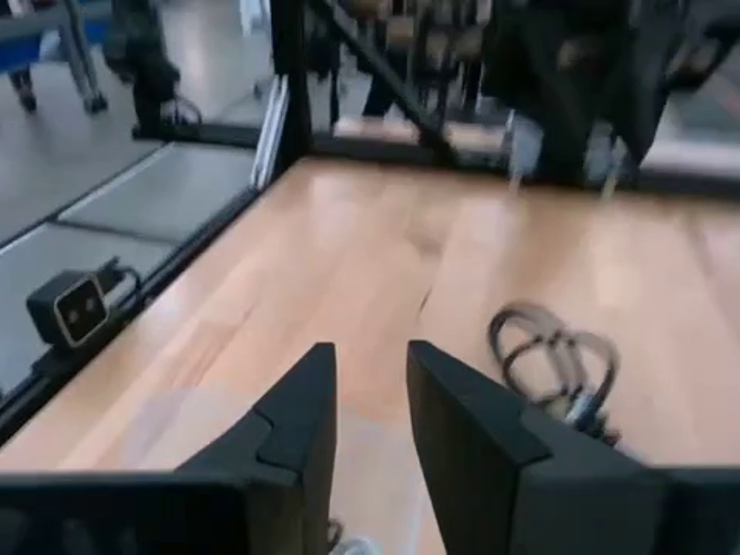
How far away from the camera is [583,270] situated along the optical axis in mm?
483

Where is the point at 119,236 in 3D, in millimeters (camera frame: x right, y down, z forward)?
(-1015, -165, 1915)

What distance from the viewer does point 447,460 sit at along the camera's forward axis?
3.21 inches

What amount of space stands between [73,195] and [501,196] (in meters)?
2.238

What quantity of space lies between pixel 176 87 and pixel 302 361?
2.519ft

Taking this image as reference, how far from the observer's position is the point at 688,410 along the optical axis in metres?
0.342

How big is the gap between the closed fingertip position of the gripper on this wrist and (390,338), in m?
0.286

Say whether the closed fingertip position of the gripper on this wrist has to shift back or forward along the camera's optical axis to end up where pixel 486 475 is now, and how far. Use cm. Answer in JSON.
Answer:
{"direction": "back", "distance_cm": 4.2}

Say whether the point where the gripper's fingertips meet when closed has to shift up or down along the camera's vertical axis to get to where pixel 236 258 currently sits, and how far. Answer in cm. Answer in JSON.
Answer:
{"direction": "up", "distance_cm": 3.7}

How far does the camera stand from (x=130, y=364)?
0.358 meters

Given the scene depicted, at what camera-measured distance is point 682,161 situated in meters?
0.672

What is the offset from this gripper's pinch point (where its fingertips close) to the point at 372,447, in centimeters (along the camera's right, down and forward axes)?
(-0.1, 8.7, 19.5)

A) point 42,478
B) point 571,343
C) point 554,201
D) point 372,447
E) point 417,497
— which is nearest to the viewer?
point 42,478

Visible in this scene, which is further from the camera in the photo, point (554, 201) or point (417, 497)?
point (554, 201)

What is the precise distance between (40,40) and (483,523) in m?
3.753

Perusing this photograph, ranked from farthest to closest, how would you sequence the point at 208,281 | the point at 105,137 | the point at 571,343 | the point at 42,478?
the point at 105,137, the point at 208,281, the point at 571,343, the point at 42,478

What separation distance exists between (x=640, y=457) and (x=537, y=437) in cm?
29.4

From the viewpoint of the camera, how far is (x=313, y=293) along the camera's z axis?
0.442 metres

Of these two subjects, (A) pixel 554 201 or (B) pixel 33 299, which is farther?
(A) pixel 554 201

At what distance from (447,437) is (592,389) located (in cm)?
31.2

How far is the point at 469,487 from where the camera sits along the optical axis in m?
0.074

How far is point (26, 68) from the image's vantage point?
295.8cm

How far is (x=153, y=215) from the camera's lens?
209.3cm

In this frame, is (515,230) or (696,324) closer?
(696,324)

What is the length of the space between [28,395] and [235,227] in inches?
10.72

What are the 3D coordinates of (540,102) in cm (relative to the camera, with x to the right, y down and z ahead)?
(9.8, -10.2, 29.3)

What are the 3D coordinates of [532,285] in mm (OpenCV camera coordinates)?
(146, 8, 460)
